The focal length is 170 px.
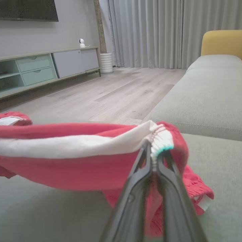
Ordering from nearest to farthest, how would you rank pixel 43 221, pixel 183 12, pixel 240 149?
1. pixel 43 221
2. pixel 240 149
3. pixel 183 12

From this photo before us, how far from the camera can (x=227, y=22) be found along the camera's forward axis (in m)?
2.853

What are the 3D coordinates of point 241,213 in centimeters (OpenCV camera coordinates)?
(16.0, 12.4, 18.6)

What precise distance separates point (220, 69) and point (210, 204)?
129.3cm

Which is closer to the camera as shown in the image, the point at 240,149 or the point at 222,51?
the point at 240,149

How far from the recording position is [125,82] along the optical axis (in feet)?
8.972

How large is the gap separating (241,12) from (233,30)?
0.966m

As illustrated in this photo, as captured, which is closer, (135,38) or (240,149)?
(240,149)

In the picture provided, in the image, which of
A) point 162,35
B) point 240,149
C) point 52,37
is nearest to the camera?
point 240,149

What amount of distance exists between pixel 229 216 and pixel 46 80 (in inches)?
100.15

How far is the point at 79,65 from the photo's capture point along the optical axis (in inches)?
112.23

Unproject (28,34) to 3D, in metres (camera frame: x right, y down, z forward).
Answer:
(-1.193, -1.132, 2.467)

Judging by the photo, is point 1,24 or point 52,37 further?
point 52,37

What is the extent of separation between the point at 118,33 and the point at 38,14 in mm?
1952

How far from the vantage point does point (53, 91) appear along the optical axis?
2.608 metres

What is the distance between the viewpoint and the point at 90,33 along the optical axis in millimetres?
3418

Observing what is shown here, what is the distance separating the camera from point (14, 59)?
204.1cm

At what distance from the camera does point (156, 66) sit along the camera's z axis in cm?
387.7

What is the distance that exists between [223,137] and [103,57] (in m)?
3.317

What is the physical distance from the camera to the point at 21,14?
2.292 m

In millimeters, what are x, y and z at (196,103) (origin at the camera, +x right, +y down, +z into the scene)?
(292, -71, 614)

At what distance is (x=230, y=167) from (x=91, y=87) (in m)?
2.504

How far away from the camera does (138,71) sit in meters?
3.523
